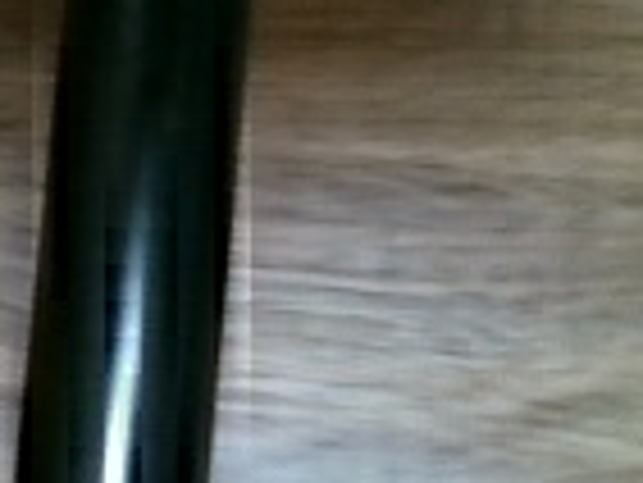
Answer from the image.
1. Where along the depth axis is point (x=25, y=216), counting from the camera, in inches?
8.6 in
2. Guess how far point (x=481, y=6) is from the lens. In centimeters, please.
22.3 cm
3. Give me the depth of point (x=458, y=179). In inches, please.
8.7 in
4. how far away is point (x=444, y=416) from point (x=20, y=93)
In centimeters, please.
8.3 cm
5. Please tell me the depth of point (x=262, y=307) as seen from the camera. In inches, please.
8.6 in
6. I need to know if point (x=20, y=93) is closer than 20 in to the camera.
Yes
